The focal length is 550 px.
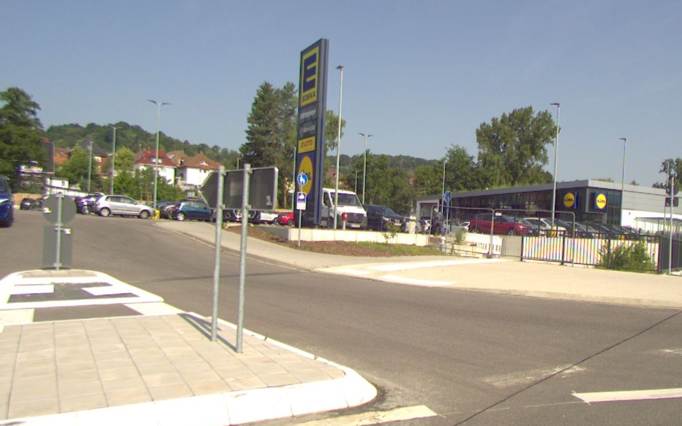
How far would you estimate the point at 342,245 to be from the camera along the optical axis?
71.9ft

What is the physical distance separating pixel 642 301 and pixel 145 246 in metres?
14.5

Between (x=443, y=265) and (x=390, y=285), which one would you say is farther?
(x=443, y=265)

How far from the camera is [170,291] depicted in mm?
10467

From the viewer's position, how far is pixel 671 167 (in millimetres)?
52417

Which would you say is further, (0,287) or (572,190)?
(572,190)

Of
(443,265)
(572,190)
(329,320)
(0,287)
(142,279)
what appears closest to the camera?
(329,320)

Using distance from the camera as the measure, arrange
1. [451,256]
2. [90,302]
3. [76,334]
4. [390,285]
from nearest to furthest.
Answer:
1. [76,334]
2. [90,302]
3. [390,285]
4. [451,256]

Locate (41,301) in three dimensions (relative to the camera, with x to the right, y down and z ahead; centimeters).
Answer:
(-447, 129, 869)

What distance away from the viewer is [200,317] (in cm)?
828

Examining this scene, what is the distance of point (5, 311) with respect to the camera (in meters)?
8.14

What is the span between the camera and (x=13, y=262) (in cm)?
1320

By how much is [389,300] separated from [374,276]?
3699mm

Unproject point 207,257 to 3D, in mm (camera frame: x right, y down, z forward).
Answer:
(-3904, 1286, 16608)

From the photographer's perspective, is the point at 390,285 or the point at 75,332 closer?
the point at 75,332

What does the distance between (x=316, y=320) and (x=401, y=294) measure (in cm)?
351

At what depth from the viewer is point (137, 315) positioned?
8206 mm

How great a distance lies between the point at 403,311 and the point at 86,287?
5681 millimetres

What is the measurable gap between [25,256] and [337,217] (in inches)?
653

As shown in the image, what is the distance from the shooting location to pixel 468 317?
29.4 feet

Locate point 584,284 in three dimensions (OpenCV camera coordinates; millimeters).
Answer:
(6213, 1741, 13543)

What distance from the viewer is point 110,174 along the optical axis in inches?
2178

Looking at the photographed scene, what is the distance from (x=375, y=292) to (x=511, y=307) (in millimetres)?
2793
